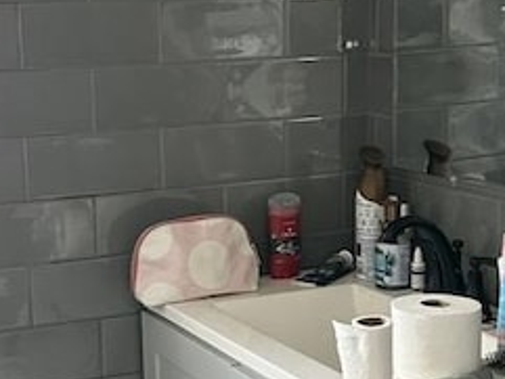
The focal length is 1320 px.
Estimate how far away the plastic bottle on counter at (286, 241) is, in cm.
257.2
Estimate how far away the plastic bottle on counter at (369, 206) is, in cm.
255.5
